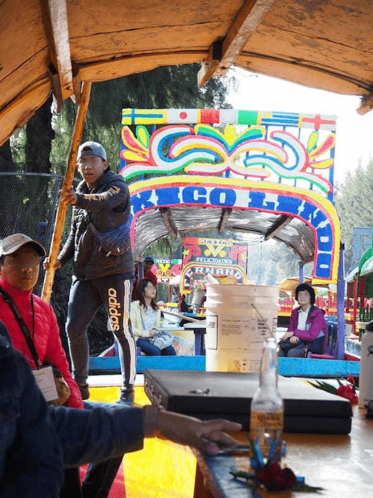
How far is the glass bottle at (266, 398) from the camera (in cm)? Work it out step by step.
Edges: (267, 338), (267, 457)
Actual size ≈ 28.2 cm
Size in the image = 457 - 338 = 119 px
Focal length ≈ 630 px
Depth = focal length * actual size / size in the image = 630 * 28.2 / 119 = 149.3 cm
